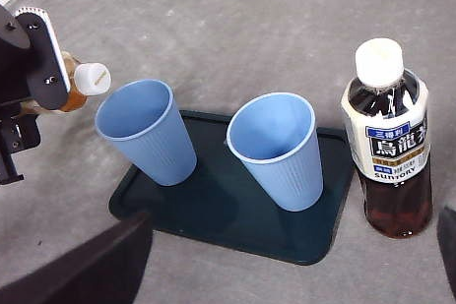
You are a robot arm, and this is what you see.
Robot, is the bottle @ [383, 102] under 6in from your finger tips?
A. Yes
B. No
B
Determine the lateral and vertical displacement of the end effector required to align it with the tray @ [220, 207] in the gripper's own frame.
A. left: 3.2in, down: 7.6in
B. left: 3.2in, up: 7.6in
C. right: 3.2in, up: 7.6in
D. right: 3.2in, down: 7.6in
A
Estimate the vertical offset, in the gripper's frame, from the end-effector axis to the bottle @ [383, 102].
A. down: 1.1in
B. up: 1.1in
A
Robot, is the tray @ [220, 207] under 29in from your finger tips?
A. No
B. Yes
B
